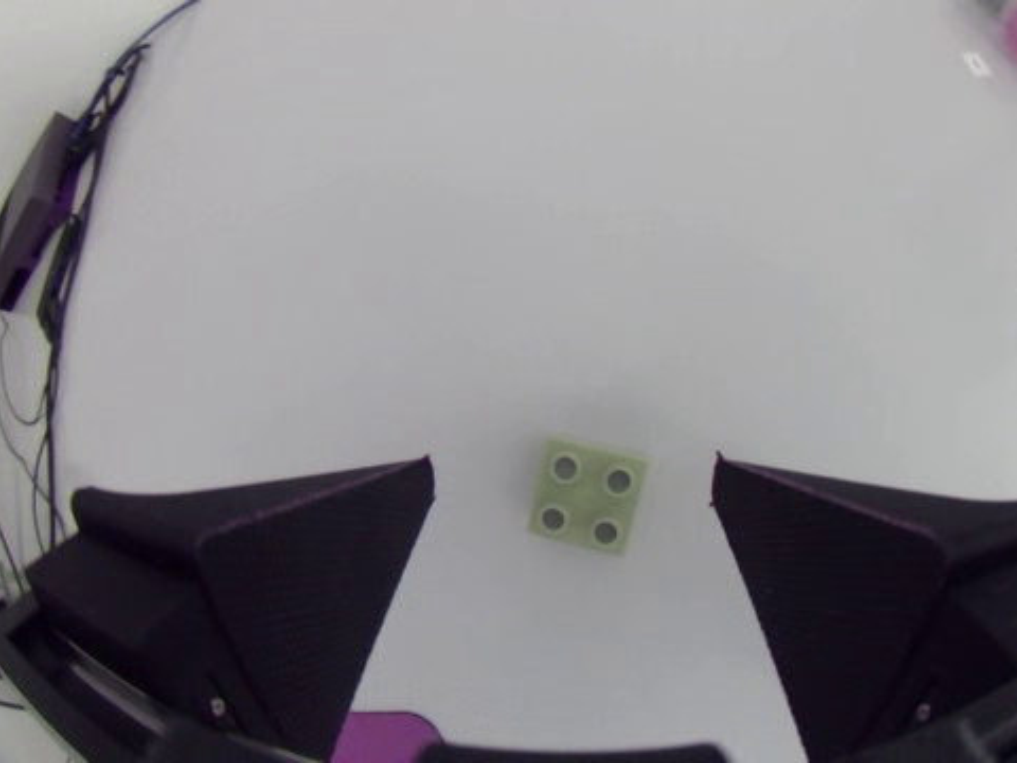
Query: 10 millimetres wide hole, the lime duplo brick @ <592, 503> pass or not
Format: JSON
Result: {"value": false}
